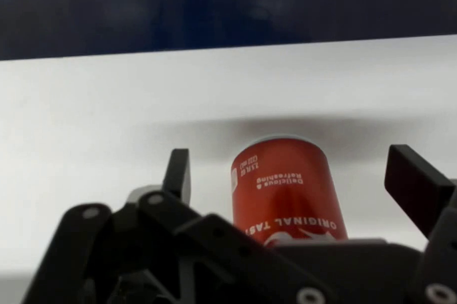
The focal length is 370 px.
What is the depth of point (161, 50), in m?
0.163
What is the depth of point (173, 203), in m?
0.114
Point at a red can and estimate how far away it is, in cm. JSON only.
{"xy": [283, 193], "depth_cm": 17.6}
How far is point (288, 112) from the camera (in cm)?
18.7
